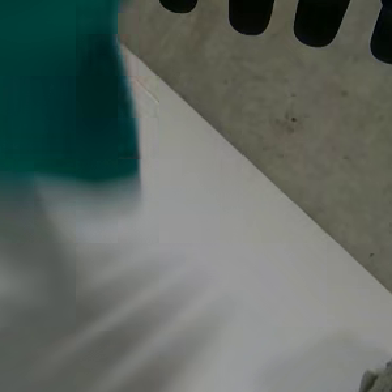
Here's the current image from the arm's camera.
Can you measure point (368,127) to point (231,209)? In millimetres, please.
232 millimetres

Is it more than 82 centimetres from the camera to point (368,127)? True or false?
false

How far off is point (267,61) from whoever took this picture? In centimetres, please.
67.3 centimetres

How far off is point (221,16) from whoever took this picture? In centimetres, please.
68.7 centimetres

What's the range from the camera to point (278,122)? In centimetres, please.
67.9 centimetres

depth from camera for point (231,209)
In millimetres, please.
512 millimetres

